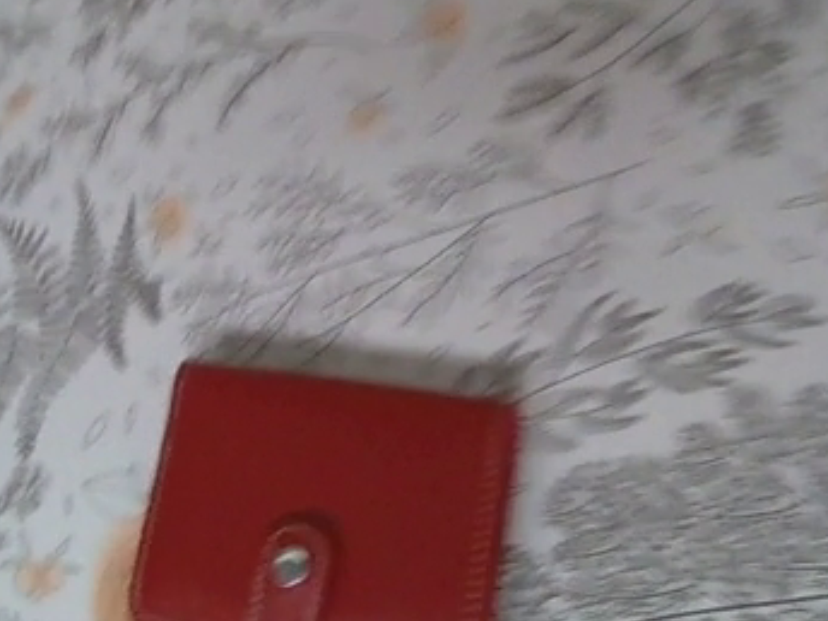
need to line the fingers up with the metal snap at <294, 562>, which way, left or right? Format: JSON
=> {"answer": "left"}
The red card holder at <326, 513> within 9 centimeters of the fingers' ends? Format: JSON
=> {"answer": false}
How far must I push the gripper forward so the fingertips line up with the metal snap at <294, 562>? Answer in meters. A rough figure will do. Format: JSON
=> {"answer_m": 0.11}
